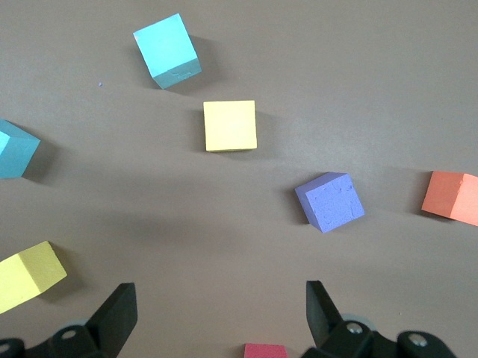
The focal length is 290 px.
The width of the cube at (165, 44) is 6 centimetres.
